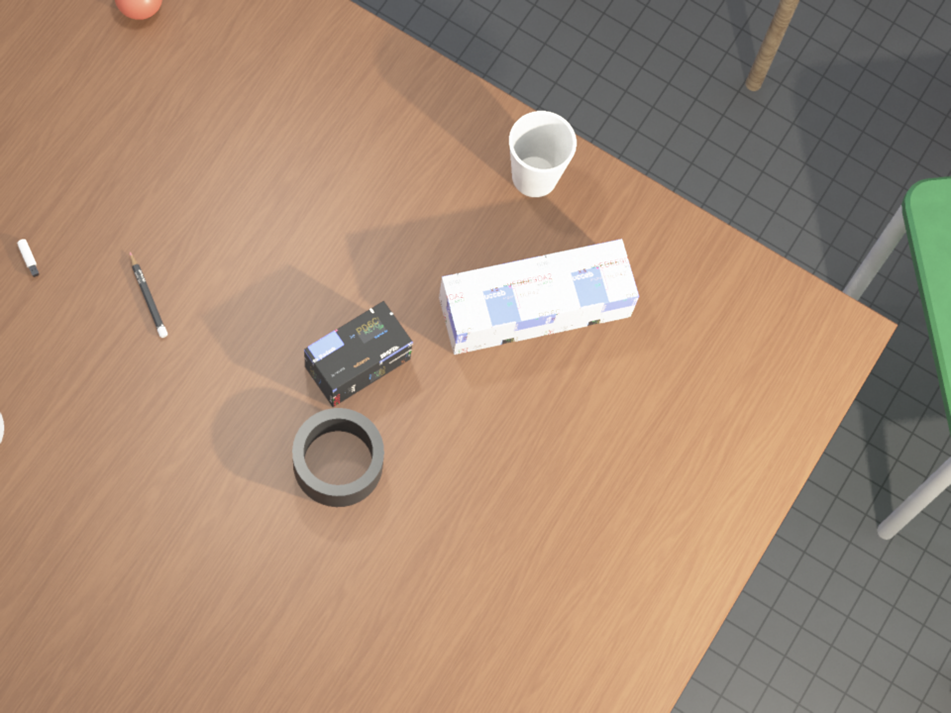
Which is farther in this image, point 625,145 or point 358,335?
point 625,145

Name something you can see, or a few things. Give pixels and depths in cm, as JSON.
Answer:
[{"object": "box", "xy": [537, 296], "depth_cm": 223.3}]

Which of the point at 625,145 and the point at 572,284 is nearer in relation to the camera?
the point at 572,284

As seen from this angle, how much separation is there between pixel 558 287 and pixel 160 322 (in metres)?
0.451

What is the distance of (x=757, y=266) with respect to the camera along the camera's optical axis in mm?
2337

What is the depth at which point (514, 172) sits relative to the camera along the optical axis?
7.573 feet

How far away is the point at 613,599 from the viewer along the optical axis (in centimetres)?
219.3

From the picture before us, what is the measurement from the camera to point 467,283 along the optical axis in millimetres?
2232

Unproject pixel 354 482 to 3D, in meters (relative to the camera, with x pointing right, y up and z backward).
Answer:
(-0.132, -0.137, -2.167)

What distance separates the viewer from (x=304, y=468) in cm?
216.8

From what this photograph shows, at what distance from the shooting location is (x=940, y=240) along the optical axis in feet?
9.348

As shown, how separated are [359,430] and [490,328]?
18.5 centimetres

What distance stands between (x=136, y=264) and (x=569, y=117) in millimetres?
1273

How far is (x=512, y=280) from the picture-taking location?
7.340 ft

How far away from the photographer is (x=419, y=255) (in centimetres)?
231.2

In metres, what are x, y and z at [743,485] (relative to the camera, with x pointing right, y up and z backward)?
(0.302, -0.146, -2.247)

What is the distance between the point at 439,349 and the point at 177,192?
1.173 ft
